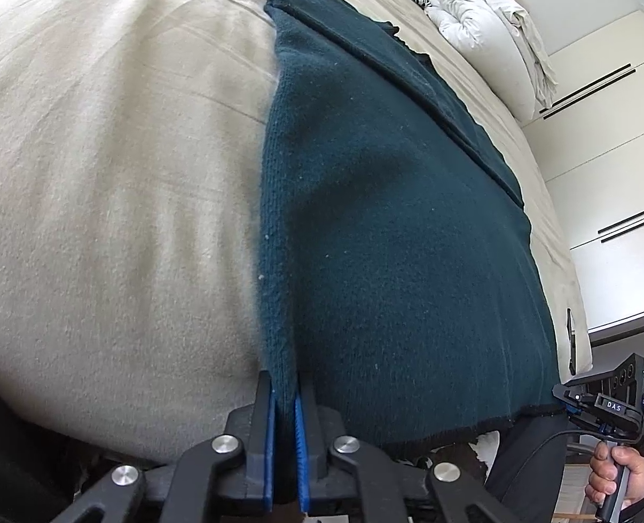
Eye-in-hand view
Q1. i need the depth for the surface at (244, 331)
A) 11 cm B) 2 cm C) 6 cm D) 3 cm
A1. A

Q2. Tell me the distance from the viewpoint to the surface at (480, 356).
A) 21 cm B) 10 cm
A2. A

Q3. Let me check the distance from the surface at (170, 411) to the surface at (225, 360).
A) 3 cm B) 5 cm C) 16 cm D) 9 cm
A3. A

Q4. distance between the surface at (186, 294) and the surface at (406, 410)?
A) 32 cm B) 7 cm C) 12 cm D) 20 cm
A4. C

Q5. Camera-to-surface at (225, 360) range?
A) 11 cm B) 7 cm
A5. A

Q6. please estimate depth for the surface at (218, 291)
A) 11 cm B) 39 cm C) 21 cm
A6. A

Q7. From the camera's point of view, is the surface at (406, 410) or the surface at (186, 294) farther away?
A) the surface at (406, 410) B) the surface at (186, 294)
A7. A

